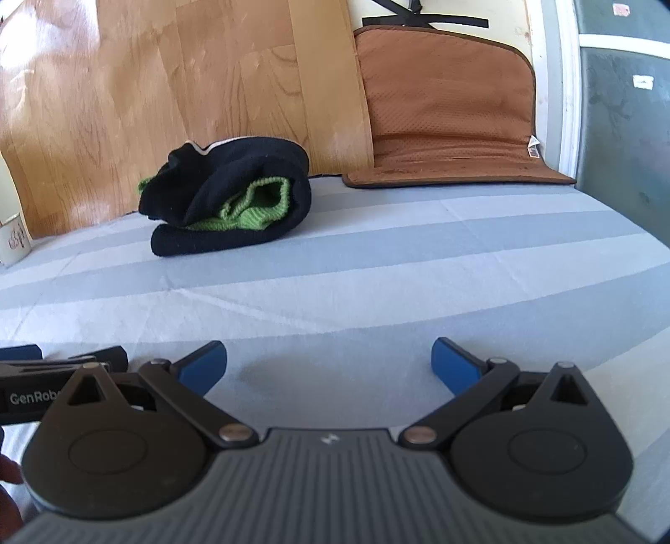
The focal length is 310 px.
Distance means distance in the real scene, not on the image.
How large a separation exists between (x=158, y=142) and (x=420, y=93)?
418mm

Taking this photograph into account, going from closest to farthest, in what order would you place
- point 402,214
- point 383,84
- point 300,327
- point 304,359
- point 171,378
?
point 171,378
point 304,359
point 300,327
point 402,214
point 383,84

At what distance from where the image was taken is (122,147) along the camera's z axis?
0.420m

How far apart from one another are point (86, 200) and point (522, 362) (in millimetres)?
671

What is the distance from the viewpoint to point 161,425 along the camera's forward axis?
0.054m

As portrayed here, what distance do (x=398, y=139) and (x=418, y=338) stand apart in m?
0.380

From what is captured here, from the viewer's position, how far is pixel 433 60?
0.378m

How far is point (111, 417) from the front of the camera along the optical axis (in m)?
0.052

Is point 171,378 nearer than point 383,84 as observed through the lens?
Yes

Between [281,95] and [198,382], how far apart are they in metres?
0.429

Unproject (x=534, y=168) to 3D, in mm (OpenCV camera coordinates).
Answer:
(318, -156, 387)

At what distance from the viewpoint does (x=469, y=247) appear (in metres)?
0.222

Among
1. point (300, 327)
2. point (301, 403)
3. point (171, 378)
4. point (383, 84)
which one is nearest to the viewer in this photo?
point (171, 378)

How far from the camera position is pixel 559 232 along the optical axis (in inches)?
8.84

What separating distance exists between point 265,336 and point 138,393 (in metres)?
0.099

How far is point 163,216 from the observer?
0.259 meters

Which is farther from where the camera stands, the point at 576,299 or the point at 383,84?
the point at 383,84

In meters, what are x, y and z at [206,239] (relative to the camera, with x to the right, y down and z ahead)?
(-0.108, -0.027, 0.267)

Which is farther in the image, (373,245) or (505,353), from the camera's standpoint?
(373,245)

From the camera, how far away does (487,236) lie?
23.4 centimetres

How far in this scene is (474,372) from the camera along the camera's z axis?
0.091 metres

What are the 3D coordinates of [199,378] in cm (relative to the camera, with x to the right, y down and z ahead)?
(-4.5, 3.8, 10.0)

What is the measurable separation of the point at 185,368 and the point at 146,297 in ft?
0.526
